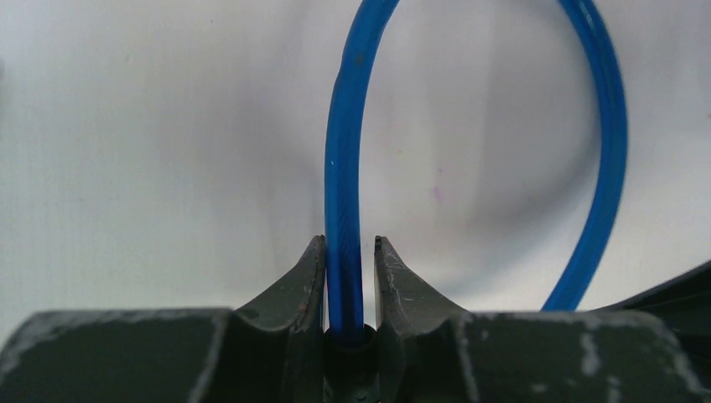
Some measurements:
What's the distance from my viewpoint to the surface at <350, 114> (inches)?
about 4.8 inches
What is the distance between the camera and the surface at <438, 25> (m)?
about 0.183 meters
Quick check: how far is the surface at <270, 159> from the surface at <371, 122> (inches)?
about 2.0 inches
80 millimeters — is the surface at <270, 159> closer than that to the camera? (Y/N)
N
